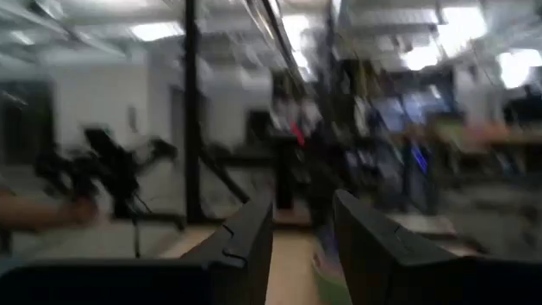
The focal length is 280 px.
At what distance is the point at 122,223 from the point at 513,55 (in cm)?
461.4

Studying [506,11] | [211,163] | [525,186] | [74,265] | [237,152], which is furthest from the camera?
[506,11]

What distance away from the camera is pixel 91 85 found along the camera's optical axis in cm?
387.9

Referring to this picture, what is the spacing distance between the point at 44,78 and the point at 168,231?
13.971 feet

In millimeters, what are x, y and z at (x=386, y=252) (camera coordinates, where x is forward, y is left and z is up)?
(61, -26, -22)

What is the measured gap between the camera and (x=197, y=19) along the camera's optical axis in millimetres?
766

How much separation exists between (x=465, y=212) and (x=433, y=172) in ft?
1.496

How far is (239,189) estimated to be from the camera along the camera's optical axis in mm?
755

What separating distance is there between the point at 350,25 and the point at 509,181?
8.725ft

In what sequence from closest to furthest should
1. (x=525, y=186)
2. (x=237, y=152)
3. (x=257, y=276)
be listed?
(x=257, y=276)
(x=237, y=152)
(x=525, y=186)

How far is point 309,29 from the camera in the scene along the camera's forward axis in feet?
11.569

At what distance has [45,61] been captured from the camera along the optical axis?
3.745 meters

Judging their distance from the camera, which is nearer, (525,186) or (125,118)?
(525,186)

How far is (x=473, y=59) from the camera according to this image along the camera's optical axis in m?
3.588

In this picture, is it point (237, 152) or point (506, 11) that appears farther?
point (506, 11)

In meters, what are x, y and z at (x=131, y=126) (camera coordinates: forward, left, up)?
(3.950, 1.984, 0.374)

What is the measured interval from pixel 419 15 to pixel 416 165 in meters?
2.242

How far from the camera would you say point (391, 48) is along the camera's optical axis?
3.707m

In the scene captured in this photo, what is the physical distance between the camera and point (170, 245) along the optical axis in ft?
2.195

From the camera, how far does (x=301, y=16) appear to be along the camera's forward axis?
3.439 metres

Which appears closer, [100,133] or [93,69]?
[100,133]

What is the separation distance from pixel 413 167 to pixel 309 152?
2226mm

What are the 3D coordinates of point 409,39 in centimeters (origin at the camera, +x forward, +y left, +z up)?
(367.5, -184.0, 150.3)
